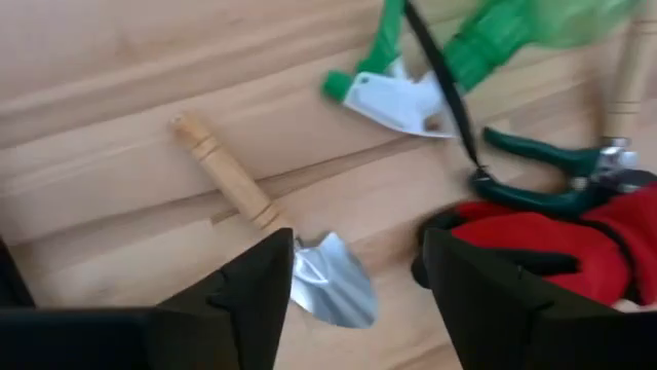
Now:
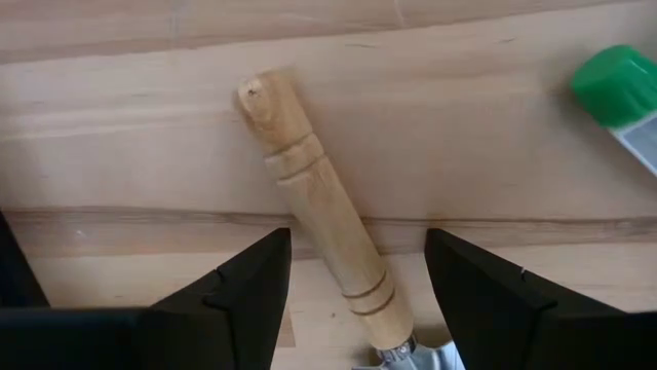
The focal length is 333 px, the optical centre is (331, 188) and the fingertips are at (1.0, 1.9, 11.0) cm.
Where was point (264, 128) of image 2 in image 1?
[186, 135]
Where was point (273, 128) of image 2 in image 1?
[191, 134]
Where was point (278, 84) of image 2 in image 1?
[192, 116]
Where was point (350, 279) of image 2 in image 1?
[250, 209]
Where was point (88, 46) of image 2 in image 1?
[75, 123]
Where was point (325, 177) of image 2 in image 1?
[227, 154]
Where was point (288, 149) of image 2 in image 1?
[201, 143]
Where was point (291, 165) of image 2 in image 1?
[204, 151]
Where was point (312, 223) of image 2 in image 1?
[221, 182]
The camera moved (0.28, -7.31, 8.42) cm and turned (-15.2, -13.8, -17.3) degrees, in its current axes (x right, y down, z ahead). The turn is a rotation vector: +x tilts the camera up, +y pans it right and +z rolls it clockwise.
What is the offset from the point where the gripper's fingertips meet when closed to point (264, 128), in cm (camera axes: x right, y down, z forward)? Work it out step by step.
Same point in image 1: (186, 135)
Lens distortion: small
With the camera's turn undone = (186, 135) rotated by (15.2, 13.8, 17.3) degrees = (300, 15)
Parallax in y = 15 - 128 = -113 px
Pixels from centre = 15 - 188 = -173 px
Depth = (focal length * move down - pixels from centre * move ahead) / parallax = (333 * (-7.31) - (-173) * 8.42) / (-113) = (-2434.23 - (-1456.66)) / (-113) = -977.57 / (-113) = 8.7 cm
Right of the camera = (x - centre x) * depth / focal length = (264 - 331) * 8.7 / 333 = -1.8 cm
Down from the camera = (y - centre y) * depth / focal length = (128 - 188) * 8.7 / 333 = -1.6 cm
From the fingertips = (right, down, depth) - fingertips = (-1.8, -1.6, 8.7) - (1.0, 1.9, 11.0) = (-2.8, -3.5, -2.3) cm
Between the fingers? no
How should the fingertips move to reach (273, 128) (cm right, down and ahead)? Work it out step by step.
Same point in image 1: (191, 134)
Lens distortion: small
With the camera's turn undone = (191, 134) rotated by (15.2, 13.8, 17.3) degrees = (305, 15)
Parallax in y = 15 - 128 = -113 px
Pixels from centre = 15 - 188 = -173 px
Depth = (focal length * move down - pixels from centre * move ahead) / parallax = (333 * (-7.31) - (-173) * 8.42) / (-113) = (-2434.23 - (-1456.66)) / (-113) = -977.57 / (-113) = 8.7 cm
Right of the camera = (x - centre x) * depth / focal length = (273 - 331) * 8.7 / 333 = -1.5 cm
Down from the camera = (y - centre y) * depth / focal length = (128 - 188) * 8.7 / 333 = -1.6 cm
From the fingertips = (right, down, depth) - fingertips = (-1.5, -1.6, 8.7) - (1.0, 1.9, 11.0) = (-2.5, -3.5, -2.3) cm
Between the fingers? no
